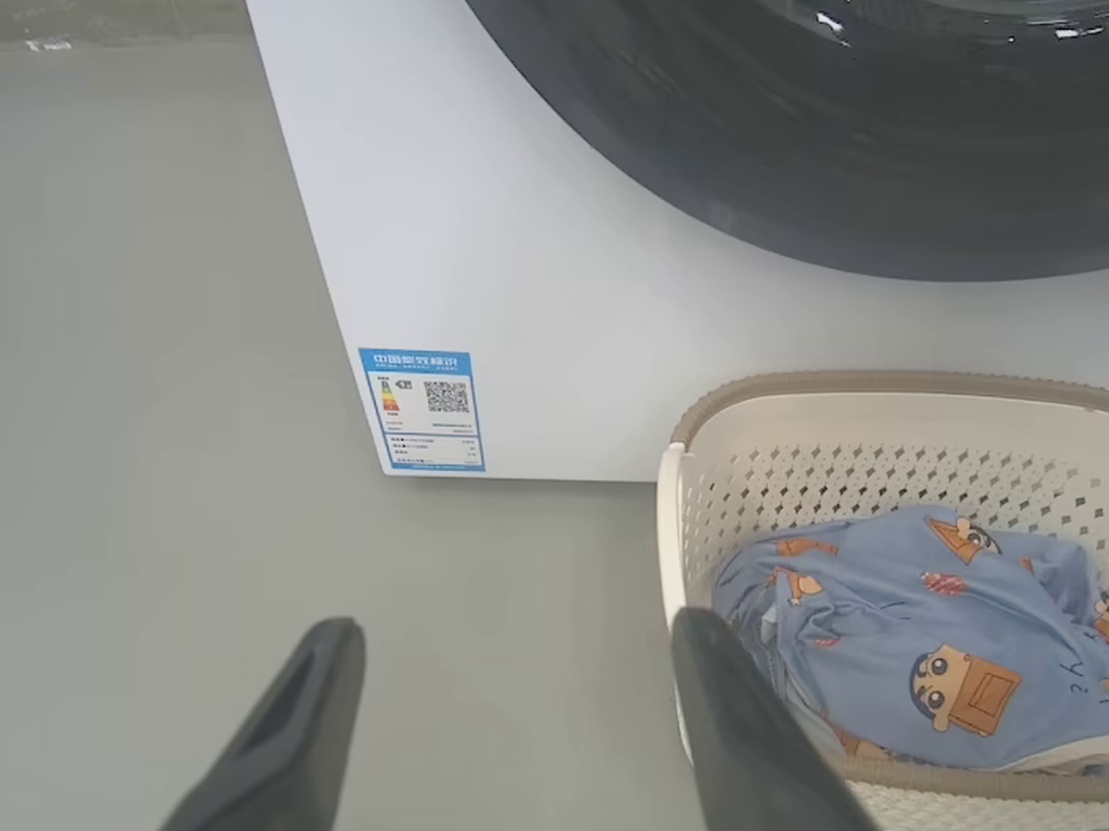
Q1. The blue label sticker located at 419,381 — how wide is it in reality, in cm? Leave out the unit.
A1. 6.6

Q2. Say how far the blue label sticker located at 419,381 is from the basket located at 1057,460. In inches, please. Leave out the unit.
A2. 14.5

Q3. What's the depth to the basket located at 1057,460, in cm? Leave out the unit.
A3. 43.5

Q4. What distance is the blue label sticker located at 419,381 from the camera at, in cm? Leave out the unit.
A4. 47.0

